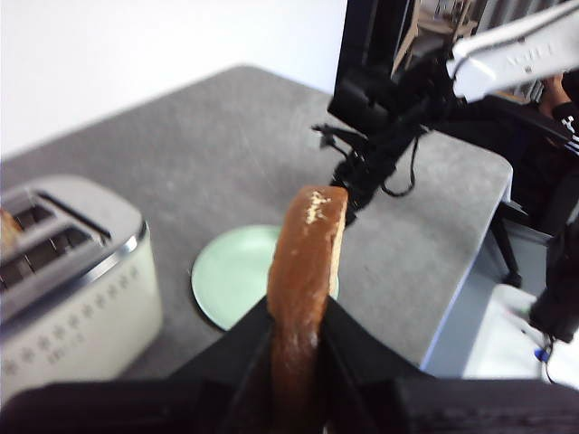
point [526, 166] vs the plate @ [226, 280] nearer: The plate @ [226, 280]
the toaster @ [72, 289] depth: 33.4 cm
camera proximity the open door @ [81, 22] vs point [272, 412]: Not found
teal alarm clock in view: No
